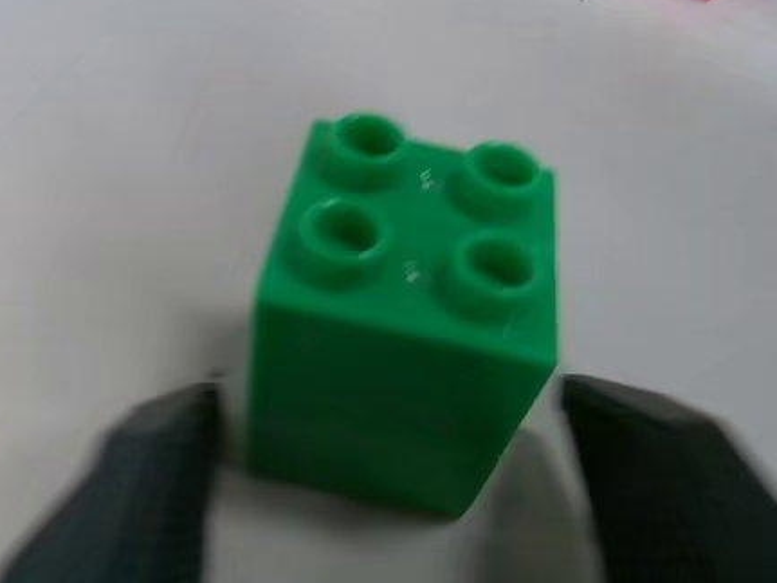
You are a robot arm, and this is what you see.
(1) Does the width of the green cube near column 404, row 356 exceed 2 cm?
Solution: Yes
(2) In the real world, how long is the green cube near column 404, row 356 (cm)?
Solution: 4.8 cm
